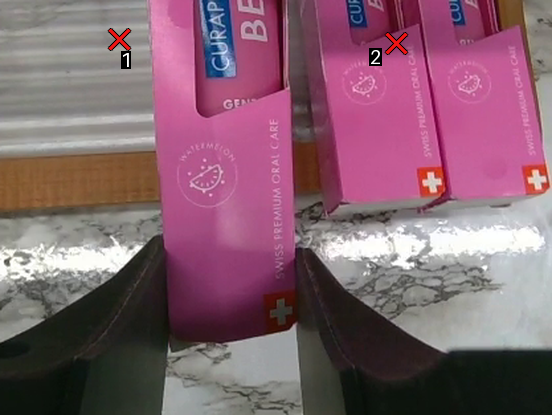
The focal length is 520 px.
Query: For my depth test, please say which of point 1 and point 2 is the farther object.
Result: point 1
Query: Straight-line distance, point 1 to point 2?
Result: about 12.2cm
